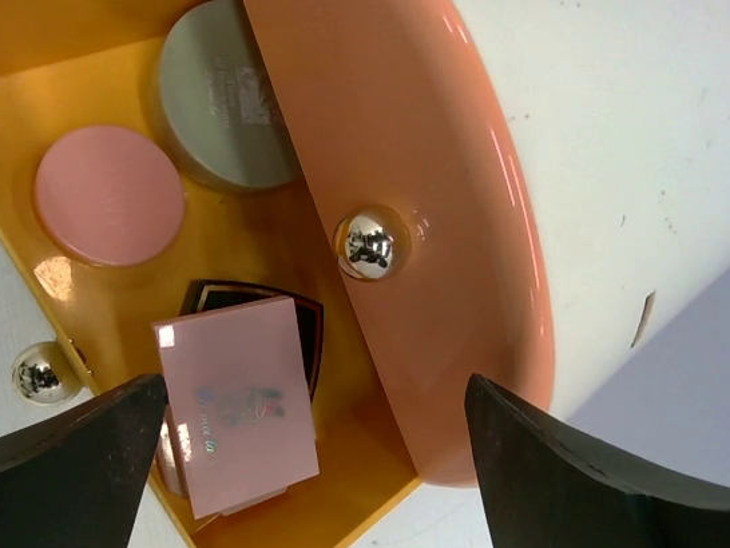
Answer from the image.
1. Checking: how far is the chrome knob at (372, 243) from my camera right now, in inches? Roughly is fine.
Relative to the camera, the chrome knob at (372, 243) sits at a depth of 6 inches.
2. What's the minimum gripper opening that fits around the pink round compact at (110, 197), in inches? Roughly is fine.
The pink round compact at (110, 197) has a width of 2 inches.
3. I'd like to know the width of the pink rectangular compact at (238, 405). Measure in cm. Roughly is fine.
To grasp the pink rectangular compact at (238, 405), the gripper must open about 6 centimeters.
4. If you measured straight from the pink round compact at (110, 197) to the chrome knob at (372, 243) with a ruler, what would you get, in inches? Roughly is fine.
Taking depth into account, the pink round compact at (110, 197) and the chrome knob at (372, 243) are 4 inches apart.
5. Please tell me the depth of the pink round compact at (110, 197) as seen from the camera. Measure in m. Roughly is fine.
Looking through the camera, the pink round compact at (110, 197) is about 0.20 meters away.
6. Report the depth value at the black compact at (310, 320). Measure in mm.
The black compact at (310, 320) appears at a camera distance of 250 millimeters.
